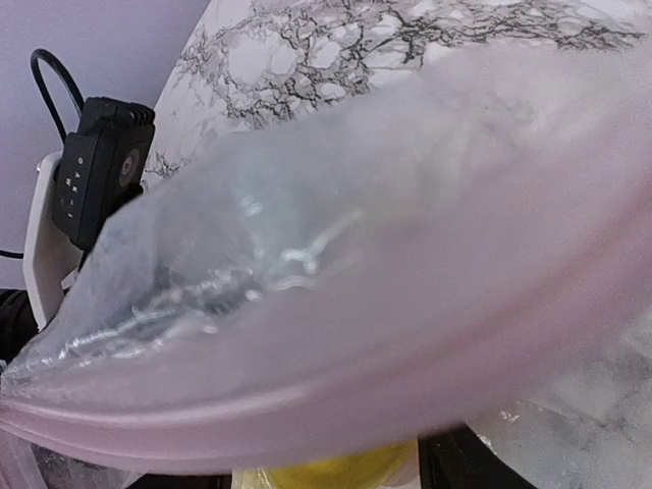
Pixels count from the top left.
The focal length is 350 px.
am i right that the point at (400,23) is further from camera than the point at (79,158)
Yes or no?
yes

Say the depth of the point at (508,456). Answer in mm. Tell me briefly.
Around 98 mm.

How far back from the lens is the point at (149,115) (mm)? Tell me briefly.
Maybe 119 mm.

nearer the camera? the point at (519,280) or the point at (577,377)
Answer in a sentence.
That's the point at (577,377).

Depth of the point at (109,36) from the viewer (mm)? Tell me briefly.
Maybe 373 mm.

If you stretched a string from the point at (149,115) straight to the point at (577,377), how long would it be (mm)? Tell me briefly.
About 183 mm apart.

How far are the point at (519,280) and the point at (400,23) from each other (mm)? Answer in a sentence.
My estimate is 147 mm.

